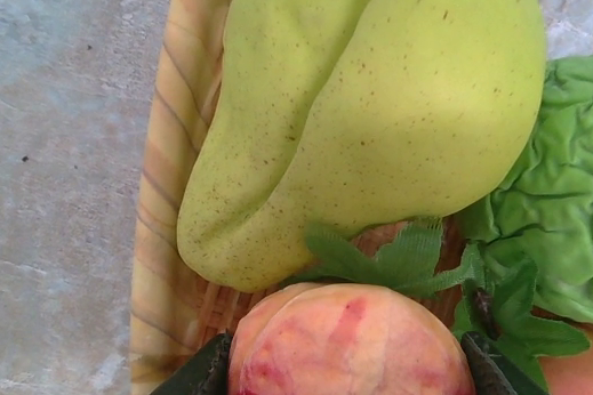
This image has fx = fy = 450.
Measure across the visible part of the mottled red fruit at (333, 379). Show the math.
Actual span ≈ 4.3 cm
Opposite edges: (229, 379), (471, 379)
Span in pixels = 471 - 229 = 242 px
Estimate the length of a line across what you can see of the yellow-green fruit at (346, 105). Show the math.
Actual span ≈ 5.8 cm
Opposite edges: (224, 75), (521, 148)
Span in pixels = sqrt((521 - 224)^2 + (148 - 75)^2) = 306 px
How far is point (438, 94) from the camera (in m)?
0.067
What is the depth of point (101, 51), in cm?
14.2
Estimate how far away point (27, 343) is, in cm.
12.4
